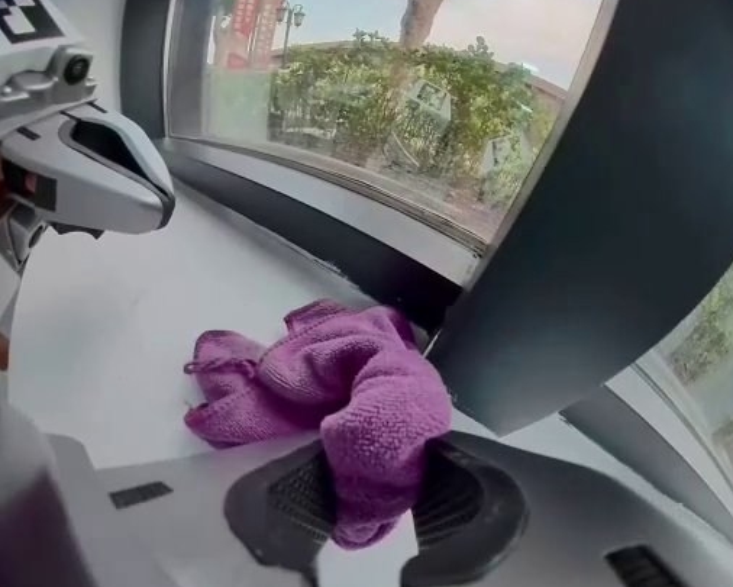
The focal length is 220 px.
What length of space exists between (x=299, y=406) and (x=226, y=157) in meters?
0.345

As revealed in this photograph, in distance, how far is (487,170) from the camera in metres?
0.163

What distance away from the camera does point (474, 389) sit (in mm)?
104

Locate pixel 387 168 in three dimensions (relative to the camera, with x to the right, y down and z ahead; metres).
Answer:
(0.021, -0.131, 0.215)

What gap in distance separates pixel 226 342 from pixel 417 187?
21.1 cm

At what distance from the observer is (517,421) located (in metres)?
0.095

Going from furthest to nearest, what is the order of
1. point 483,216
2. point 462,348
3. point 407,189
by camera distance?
point 407,189 → point 483,216 → point 462,348

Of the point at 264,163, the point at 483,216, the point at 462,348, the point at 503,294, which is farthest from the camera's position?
the point at 264,163

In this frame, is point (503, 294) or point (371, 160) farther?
point (371, 160)

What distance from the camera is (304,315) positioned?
0.486 feet

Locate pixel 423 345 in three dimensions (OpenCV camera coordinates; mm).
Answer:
(42, 38, 154)

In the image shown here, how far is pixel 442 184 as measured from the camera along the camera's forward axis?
0.192 m

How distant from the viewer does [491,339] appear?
0.282ft

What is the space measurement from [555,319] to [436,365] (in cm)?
6.5

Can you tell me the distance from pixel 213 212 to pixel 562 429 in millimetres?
429

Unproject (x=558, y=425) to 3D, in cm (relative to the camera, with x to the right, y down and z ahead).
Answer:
(14.9, 10.1, 11.7)

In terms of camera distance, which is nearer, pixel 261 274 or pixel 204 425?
pixel 204 425

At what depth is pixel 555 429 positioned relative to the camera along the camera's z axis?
0.114 meters

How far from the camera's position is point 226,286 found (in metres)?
0.168

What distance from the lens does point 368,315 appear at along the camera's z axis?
142 millimetres

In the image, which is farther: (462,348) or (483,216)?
(483,216)

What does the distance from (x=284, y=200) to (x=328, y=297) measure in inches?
3.95
